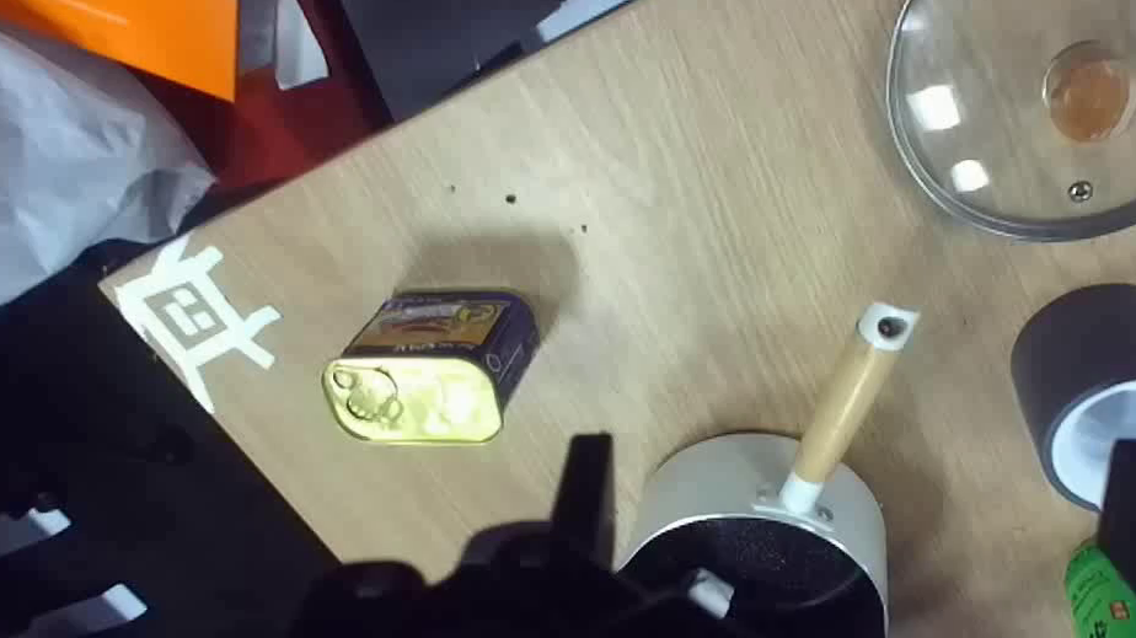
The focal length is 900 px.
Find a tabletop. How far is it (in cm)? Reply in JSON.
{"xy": [698, 219], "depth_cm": 49.0}
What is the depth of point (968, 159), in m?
0.45
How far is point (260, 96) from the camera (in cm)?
70.8
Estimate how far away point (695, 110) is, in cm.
45.8
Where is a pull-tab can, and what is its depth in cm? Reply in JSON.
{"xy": [433, 368], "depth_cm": 47.5}
